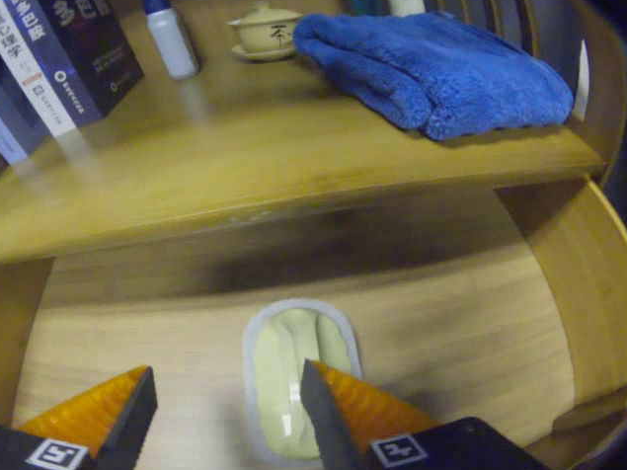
Let me know the depth of the open drawer at (441, 307).
1: 31.4 cm
2: 22.0 cm
=> 2
does the small white bottle at (170, 32) exceed 44 cm in distance from the camera
1: Yes
2: No
=> 2
Where along the depth axis is the folded blue towel at (436, 70), counting from the camera?
1: 69.0 cm
2: 13.7 cm
3: 40.2 cm
4: 23.4 cm
=> 2
how far the saucer at (264, 55) from the open drawer at (441, 307)
1: 31.0 cm
2: 18.6 cm
3: 6.7 cm
4: 11.2 cm
=> 1
The saucer at (264, 55) vs the surface at (113, 458), which is nearer the lens?
1: the surface at (113, 458)
2: the saucer at (264, 55)
=> 1
Depth to the surface at (26, 75), please.
1: 31.4 cm
2: 17.7 cm
=> 2
So how far away from us is the surface at (282, 57) in this picture?
1: 29.3 cm
2: 10.8 cm
3: 17.8 cm
=> 1
